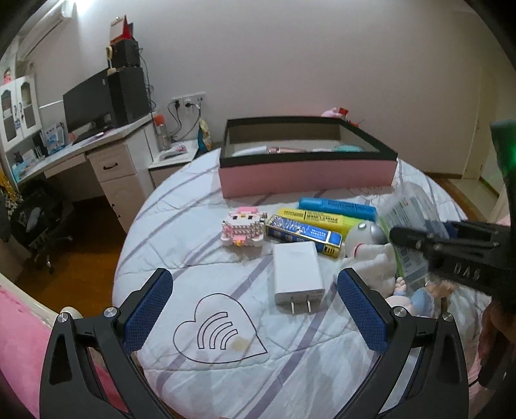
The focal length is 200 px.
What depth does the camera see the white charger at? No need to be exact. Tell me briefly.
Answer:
Maybe 14 cm.
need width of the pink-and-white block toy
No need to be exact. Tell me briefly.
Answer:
It measures about 4 cm.
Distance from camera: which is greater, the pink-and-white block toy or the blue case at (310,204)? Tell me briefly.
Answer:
The blue case is more distant.
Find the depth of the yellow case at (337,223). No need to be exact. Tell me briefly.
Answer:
I'd say 20 cm.
